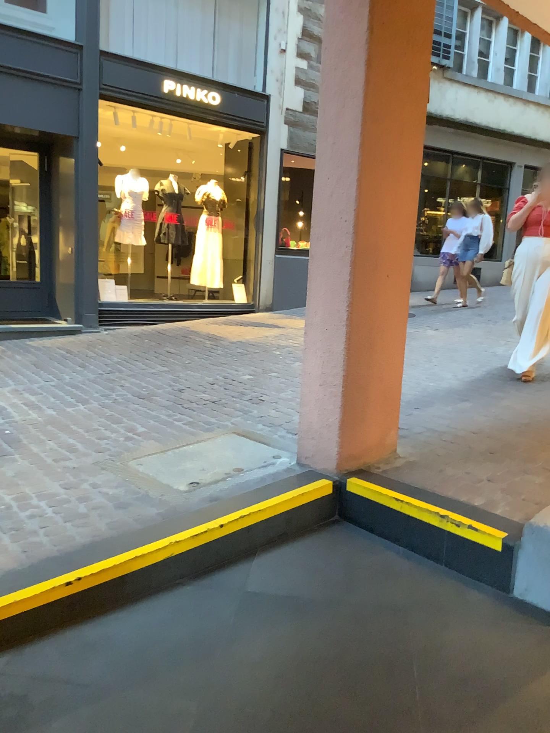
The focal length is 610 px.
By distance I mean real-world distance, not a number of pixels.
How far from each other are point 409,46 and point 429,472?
2.00 metres

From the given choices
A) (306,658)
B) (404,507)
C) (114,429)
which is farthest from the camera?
(114,429)

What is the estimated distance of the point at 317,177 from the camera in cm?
288

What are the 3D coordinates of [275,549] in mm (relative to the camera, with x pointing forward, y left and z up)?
(2572, -5, -811)

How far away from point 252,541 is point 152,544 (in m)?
0.49

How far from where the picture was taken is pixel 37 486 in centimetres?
278

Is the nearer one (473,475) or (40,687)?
(40,687)

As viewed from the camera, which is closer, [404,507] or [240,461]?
[404,507]

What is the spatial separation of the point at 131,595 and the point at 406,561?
1.12m

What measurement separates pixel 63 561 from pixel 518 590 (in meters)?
1.64

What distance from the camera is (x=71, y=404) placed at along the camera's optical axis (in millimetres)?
4180

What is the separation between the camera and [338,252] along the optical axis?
2.88 metres

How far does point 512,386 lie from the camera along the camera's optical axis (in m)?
4.44

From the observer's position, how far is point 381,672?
5.94 ft

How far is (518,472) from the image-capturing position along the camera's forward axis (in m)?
2.88

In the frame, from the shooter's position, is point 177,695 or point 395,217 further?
point 395,217

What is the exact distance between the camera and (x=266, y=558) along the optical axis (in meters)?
2.50

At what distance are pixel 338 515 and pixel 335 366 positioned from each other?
708 mm

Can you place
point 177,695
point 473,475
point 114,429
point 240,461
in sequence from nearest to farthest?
1. point 177,695
2. point 473,475
3. point 240,461
4. point 114,429

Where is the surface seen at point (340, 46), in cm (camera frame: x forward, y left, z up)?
(273, -30, 141)

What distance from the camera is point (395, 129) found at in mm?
2820

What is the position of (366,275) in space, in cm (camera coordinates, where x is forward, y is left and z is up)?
(287, -44, 39)

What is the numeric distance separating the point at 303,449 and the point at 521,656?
4.46ft
